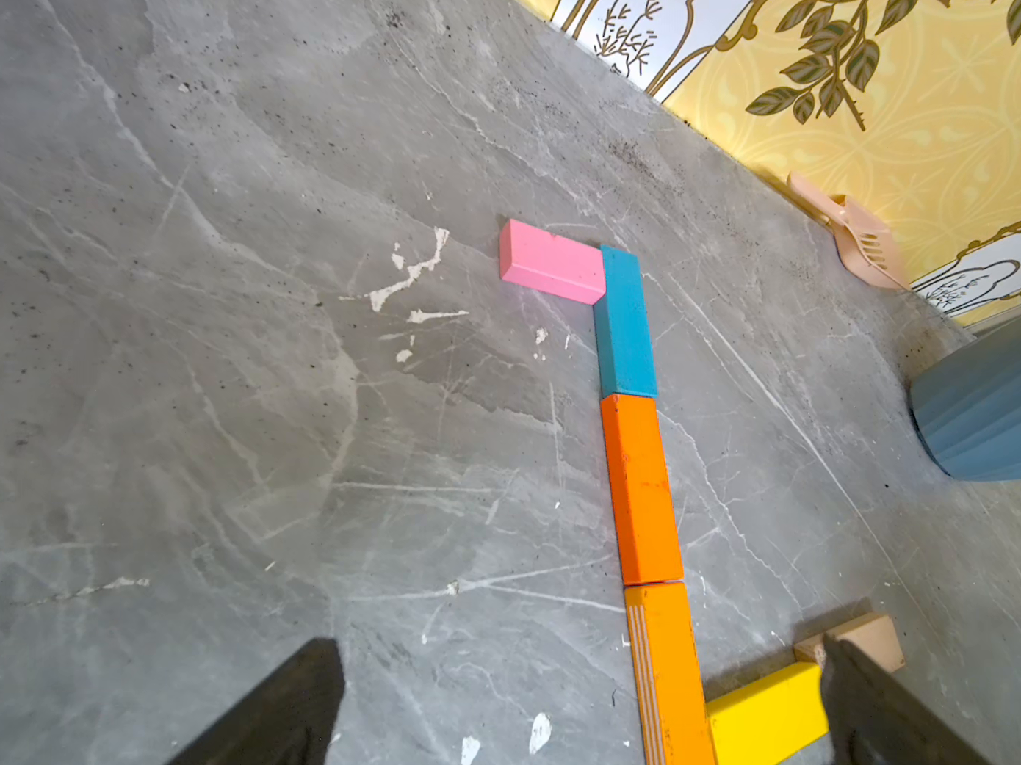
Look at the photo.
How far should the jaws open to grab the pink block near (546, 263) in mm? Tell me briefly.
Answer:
Approximately 31 mm.
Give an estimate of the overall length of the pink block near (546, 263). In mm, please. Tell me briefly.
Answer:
63 mm, roughly.
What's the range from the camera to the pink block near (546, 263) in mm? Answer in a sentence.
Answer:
The pink block near (546, 263) sits about 264 mm away.
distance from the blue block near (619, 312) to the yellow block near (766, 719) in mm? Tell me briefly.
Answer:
approx 208 mm
